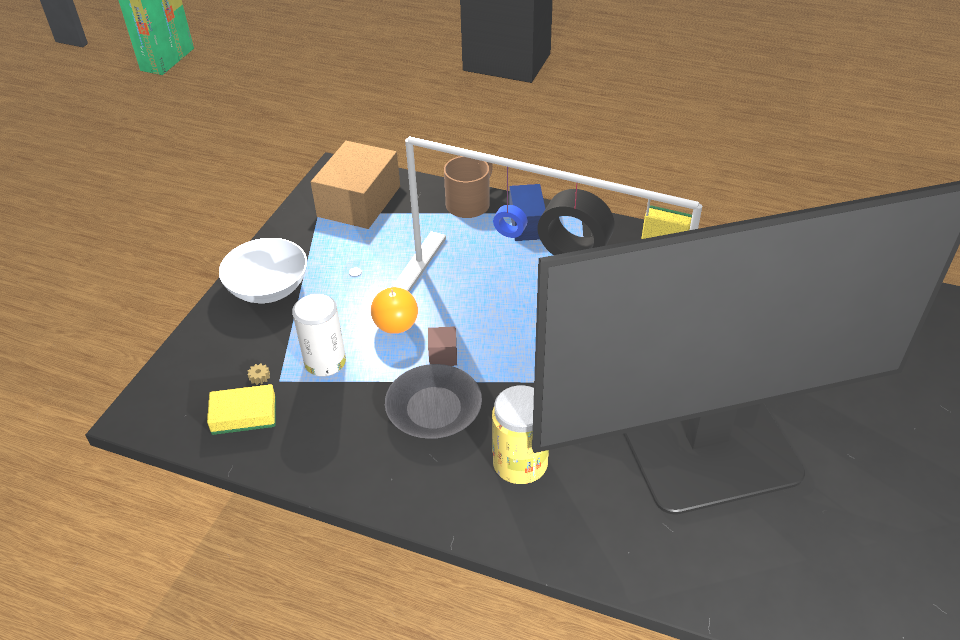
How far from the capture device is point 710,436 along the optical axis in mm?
1297

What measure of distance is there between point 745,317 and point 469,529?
0.456 metres

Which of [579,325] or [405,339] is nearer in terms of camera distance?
[579,325]

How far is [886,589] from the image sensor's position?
3.808 ft

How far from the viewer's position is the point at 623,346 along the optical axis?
1.096 metres

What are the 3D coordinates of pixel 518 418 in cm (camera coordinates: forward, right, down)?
(120.1, 5.0, 12.9)

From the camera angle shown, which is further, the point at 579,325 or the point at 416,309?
the point at 416,309

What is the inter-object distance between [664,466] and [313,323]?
0.544 m

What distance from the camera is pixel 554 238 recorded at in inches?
57.70

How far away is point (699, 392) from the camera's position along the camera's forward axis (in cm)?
120.0

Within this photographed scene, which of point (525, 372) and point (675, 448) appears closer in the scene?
point (675, 448)

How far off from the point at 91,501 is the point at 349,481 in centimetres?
102.9

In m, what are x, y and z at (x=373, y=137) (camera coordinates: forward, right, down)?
(3.042, -0.352, -0.604)

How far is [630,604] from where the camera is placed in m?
1.153

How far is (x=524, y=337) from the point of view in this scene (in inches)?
58.46

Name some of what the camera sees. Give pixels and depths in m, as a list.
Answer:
- sponge (241, 409): 1.351 m

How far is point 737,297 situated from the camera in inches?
42.78

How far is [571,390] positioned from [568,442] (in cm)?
10.5
